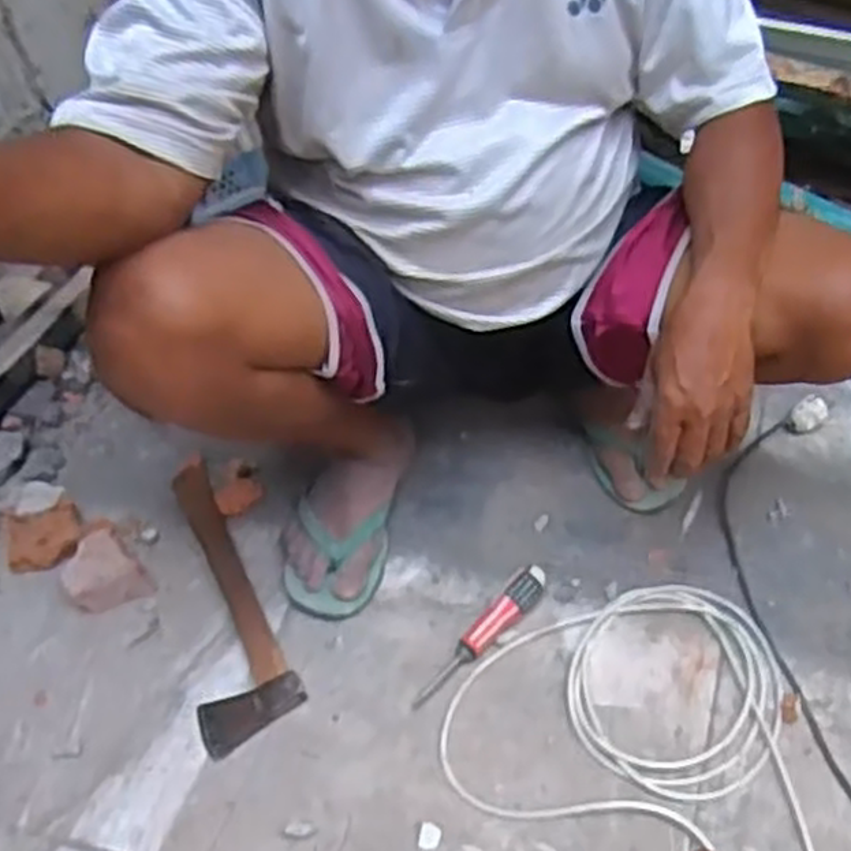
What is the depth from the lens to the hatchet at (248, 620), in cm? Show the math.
Edges: (174, 476), (280, 717)
Real span parallel to the image plane ≈ 27.5 cm
Span in the image = √((280 - 174)² + (717 - 476)²) = 263 px
Focal length ≈ 1000 px
Depth = focal length × real span / span in the image = 1000 × 27.5 / 263 = 104.6 cm
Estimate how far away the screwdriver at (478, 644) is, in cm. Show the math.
Edges: (540, 566), (417, 710)
Real span parallel to the image plane ≈ 18.7 cm
Span in the image = √((540 - 417)² + (710 - 566)²) = 189 px
Depth = focal length × real span / span in the image = 1000 × 18.7 / 189 = 98.9 cm
